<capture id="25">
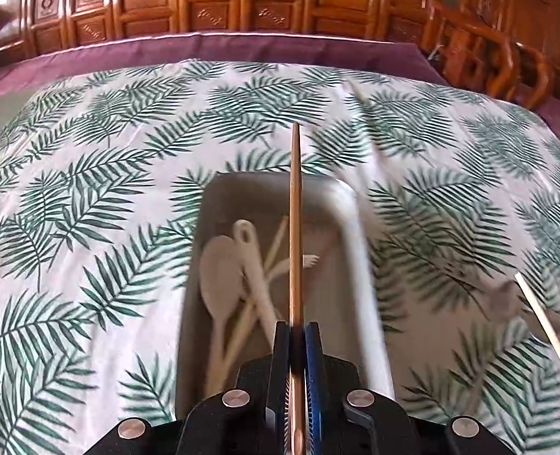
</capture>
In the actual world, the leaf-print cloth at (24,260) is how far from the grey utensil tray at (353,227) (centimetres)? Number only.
31.7
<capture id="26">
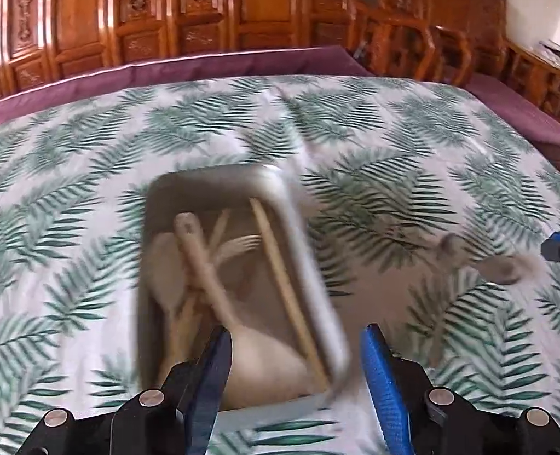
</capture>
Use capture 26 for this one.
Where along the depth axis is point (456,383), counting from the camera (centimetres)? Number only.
21.3
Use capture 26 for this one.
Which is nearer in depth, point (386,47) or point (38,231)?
point (38,231)
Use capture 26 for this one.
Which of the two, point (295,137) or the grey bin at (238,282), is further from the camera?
point (295,137)
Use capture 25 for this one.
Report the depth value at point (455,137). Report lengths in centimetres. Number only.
44.7
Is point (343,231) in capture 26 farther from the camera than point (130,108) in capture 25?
no
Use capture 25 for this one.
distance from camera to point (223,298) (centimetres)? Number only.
24.1
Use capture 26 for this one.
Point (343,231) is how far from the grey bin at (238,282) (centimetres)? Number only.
11.4
